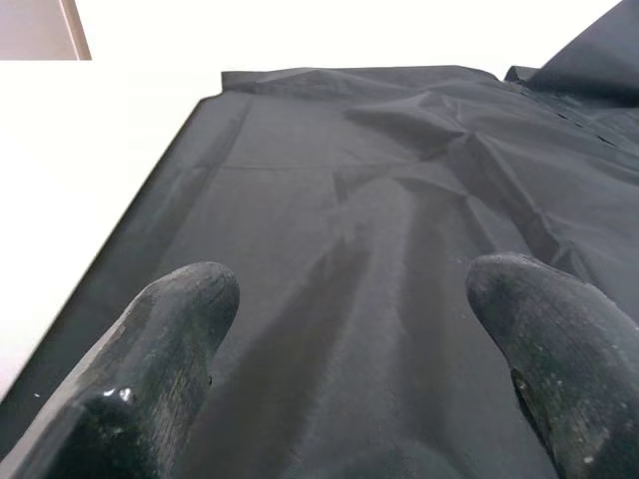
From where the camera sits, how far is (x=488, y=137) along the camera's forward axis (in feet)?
1.209

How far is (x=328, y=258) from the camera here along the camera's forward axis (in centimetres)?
24.5

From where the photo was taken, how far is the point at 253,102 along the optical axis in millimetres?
473

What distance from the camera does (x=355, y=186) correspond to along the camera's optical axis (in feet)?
1.054

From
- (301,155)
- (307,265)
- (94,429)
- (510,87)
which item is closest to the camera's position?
(94,429)

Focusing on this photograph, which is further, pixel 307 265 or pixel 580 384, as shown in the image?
pixel 307 265

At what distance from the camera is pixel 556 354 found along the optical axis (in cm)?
6.8

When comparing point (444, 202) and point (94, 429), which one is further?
point (444, 202)

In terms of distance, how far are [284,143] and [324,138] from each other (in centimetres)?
4.3

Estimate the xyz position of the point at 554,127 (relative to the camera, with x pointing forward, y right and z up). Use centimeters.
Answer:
(39.8, 23.2, 10.9)

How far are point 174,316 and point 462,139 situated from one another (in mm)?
355

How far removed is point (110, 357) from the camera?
6.2cm

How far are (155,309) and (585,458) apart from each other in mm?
73

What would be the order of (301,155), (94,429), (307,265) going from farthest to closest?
(301,155) > (307,265) > (94,429)

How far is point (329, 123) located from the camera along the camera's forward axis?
429mm

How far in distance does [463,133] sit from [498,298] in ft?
1.066

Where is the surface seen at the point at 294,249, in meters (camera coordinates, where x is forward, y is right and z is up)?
(0.251, -0.016, -0.008)

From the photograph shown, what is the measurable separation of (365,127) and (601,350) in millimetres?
382

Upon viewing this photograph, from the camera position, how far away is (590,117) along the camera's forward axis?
0.444m

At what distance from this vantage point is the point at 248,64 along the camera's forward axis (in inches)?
23.69

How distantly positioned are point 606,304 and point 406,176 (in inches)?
10.99

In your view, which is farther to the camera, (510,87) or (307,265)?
(510,87)

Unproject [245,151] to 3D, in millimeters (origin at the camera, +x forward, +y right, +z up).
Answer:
(365, -68, 77)
